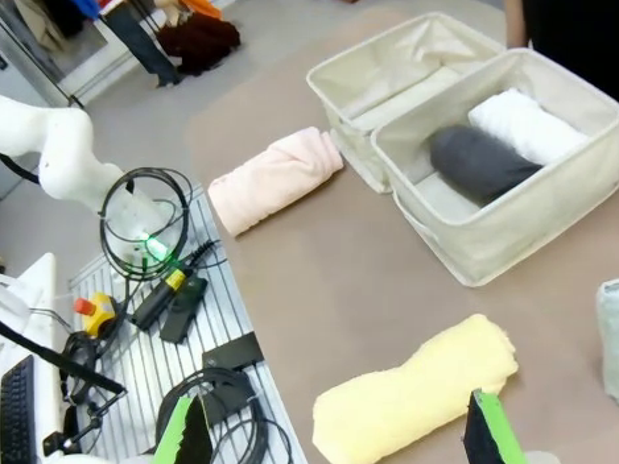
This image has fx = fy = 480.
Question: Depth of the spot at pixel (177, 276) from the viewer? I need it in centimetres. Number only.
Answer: 102.0

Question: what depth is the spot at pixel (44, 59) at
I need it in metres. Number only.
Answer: 3.800

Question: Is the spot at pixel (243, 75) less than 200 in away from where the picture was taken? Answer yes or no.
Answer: yes

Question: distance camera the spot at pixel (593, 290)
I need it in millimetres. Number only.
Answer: 516

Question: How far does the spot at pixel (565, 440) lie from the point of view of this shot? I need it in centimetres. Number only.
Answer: 43.3

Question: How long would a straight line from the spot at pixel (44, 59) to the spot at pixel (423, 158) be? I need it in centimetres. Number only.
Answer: 434.7

